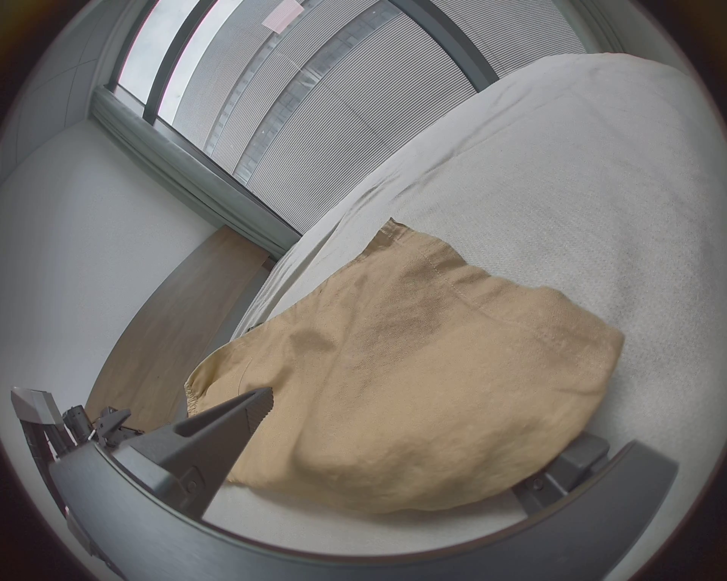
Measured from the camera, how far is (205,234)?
3.512ft

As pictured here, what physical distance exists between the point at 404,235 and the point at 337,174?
996mm

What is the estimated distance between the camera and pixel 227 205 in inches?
39.06

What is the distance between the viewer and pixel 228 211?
3.380 ft

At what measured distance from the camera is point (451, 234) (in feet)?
0.496

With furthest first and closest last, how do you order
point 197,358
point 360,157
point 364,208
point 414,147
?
1. point 360,157
2. point 197,358
3. point 414,147
4. point 364,208

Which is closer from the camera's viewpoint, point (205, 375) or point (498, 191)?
point (498, 191)

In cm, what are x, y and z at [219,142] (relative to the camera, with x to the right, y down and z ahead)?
(-88.7, -92.5, 85.9)

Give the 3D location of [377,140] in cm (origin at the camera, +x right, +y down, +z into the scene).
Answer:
(7.5, -76.2, 83.7)

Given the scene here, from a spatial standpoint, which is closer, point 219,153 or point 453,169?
point 453,169

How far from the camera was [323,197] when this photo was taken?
3.556ft

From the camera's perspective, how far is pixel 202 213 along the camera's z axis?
105.5 centimetres

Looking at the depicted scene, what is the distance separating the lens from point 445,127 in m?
0.427

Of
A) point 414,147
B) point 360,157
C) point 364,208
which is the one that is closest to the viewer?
point 364,208

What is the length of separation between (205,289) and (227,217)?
495 millimetres

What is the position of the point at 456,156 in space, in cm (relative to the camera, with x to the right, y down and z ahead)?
(13.7, -19.6, 23.4)

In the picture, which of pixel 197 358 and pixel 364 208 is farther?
pixel 197 358

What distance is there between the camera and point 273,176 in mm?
1013

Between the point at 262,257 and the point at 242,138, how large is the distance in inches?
30.29

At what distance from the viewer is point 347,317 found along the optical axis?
0.495 feet

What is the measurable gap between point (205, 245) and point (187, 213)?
1.175ft

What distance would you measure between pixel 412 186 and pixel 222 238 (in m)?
1.278

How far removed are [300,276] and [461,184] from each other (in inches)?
15.95
